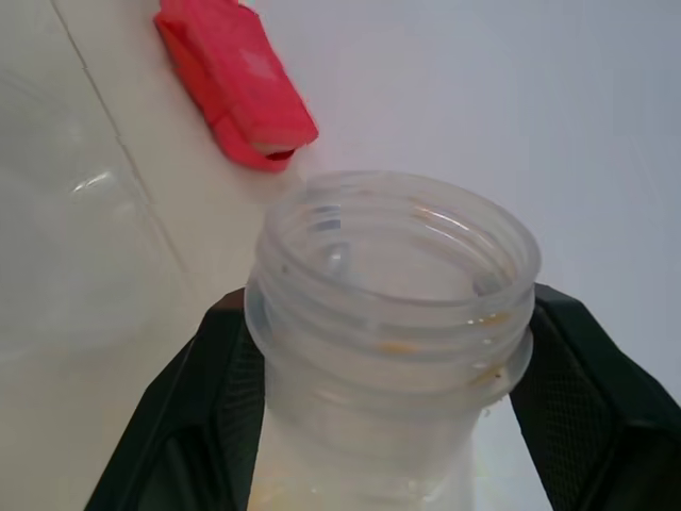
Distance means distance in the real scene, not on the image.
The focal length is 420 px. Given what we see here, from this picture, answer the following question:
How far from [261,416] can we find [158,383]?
0.064ft

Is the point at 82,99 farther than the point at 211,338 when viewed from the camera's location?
Yes

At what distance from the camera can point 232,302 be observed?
7.5 cm

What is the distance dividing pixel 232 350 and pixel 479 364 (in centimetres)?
4.0

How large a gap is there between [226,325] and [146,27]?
504 mm

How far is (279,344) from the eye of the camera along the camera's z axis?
70 mm

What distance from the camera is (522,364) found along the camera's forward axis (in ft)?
0.236

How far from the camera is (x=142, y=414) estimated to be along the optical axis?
61 millimetres

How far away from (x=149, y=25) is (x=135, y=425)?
1.718 feet

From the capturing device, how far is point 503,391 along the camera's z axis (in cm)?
7.0

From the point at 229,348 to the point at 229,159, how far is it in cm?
46.2

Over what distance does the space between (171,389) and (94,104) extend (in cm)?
34.1

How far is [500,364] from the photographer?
0.228ft

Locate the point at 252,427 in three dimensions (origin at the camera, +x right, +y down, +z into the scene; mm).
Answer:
(-14, 29, 70)

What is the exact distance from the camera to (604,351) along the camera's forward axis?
6.4 cm

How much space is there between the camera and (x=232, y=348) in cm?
6.5

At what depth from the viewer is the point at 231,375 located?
62 mm

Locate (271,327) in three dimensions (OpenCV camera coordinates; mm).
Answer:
(-11, 12, 70)

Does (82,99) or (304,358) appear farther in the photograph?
(82,99)

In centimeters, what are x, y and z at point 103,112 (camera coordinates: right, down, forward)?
(-18.6, -11.4, 33.2)
